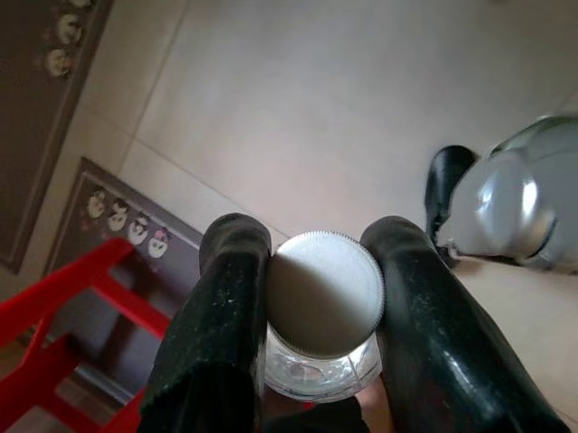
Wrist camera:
<question>Compute the norm of the vector from the surface at (361,59) to the surface at (279,319). Reply in plain English.</question>
<answer>Measured point to point, the surface at (361,59) and the surface at (279,319) are 58.3 centimetres apart.</answer>
<question>Compute the norm of the vector from the surface at (408,85) to the surface at (74,33). Reply in plain English.</question>
<answer>Measured point to point, the surface at (408,85) and the surface at (74,33) are 62.9 centimetres apart.</answer>
<question>Compute the norm of the vector from the surface at (128,168) to the surface at (308,255). Reply in plain English.</question>
<answer>Measured point to point, the surface at (128,168) and the surface at (308,255) are 73.9 centimetres apart.</answer>
<question>Work out which of the surface at (361,59) and the surface at (128,168) is closer to the camera. Reply in plain English.</question>
<answer>Between the surface at (128,168) and the surface at (361,59), the nearer to the camera turns out to be the surface at (361,59).</answer>
<question>Looking at this photo, what's the depth of the surface at (408,85)? Reply in plain English.</question>
<answer>Looking through the camera, the surface at (408,85) is about 57.3 centimetres away.</answer>
<question>How far away does the surface at (276,363) sit from the point where this was shot? Reply in plain English.</question>
<answer>The scene depth at the surface at (276,363) is 10.3 centimetres.</answer>
